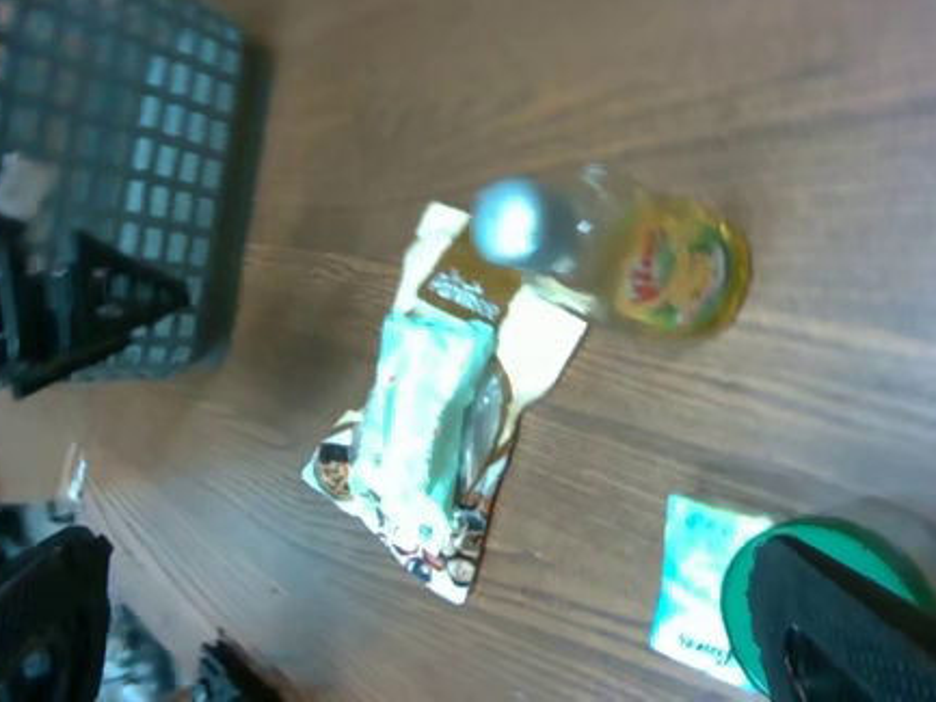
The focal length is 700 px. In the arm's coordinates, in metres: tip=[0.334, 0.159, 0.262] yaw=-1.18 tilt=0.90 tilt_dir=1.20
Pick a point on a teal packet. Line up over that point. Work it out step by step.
Teal packet: pixel (707, 532)
Spot straight below the gripper: (887, 462)
Gap right in the picture ≈ -0.068 m
Gap up in the picture ≈ -0.033 m
Picture right, in the arm's axes = (cos(yaw), sin(yaw)) = (cos(-1.18), sin(-1.18)) = (0.381, -0.925)
Picture up, in the arm's axes = (-sin(yaw), cos(yaw)) = (0.925, 0.381)
Move = gap right · picture right + gap up · picture up = -0.068 · (0.381, -0.925) + (-0.033) · (0.925, 0.381) = (-0.056, 0.050) m
Target = tip + move = (0.334, 0.159) + (-0.056, 0.050) = (0.278, 0.209) m
Length of the move = √((-0.056)² + 0.050²) = 0.075 m
Lined up already (within 0.02 m)? 0.075 ≥ 0.02, so no
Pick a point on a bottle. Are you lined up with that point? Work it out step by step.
Bottle: pixel (627, 251)
Spot straight below the gripper: (887, 462)
Gap right in the picture ≈ -0.060 m
Gap up in the picture ≈ 0.081 m
Picture right, in the arm's axes = (cos(yaw), sin(yaw)) = (cos(-1.18), sin(-1.18)) = (0.381, -0.925)
Picture up, in the arm's axes = (-sin(yaw), cos(yaw)) = (0.925, 0.381)
Move = gap right · picture right + gap up · picture up = -0.060 · (0.381, -0.925) + 0.081 · (0.925, 0.381) = (0.052, 0.086) m
Target = tip + move = (0.334, 0.159) + (0.052, 0.086) = (0.386, 0.245) m
Length of the move = √(0.052² + 0.086²) = 0.100 m
Lined up (within 0.02 m)? 0.100 ≥ 0.02, so no
